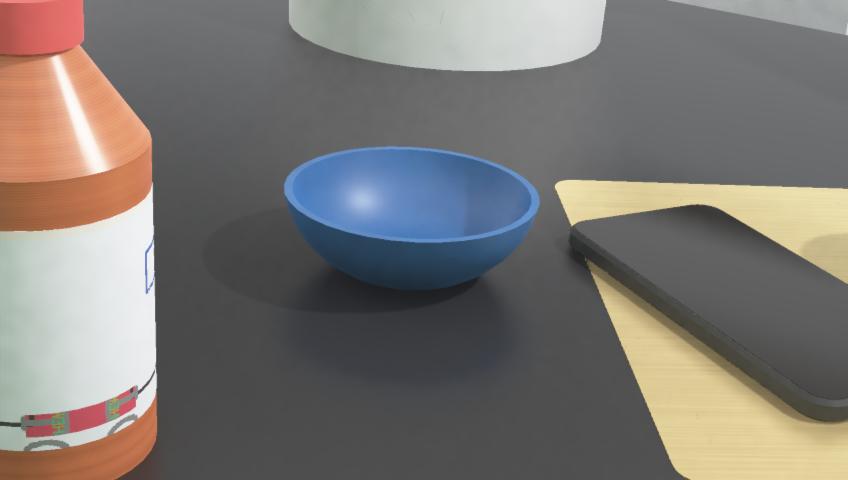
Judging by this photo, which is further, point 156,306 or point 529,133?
point 529,133

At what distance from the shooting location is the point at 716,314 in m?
0.48

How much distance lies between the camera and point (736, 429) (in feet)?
1.40

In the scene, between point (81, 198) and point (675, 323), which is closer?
point (81, 198)

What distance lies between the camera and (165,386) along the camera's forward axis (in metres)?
0.43

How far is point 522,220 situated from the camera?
1.615ft

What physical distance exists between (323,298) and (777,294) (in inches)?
6.52

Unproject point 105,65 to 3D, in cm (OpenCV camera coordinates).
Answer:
(-17.1, -9.4, 73.6)

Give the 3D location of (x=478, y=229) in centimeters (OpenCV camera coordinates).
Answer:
(2.1, -0.4, 53.8)

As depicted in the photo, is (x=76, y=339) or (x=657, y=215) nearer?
(x=76, y=339)

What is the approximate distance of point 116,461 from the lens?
1.251ft

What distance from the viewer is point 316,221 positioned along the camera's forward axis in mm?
481

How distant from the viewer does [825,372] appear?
1.472 feet

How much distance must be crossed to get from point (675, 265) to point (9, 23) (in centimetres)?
27.6

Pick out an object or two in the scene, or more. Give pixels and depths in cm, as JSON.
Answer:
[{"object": "phone", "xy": [734, 297], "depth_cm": 49.7}]

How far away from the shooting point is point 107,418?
37.4 centimetres

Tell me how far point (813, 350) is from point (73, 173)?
10.06 inches

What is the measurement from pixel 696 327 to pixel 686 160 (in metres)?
0.19
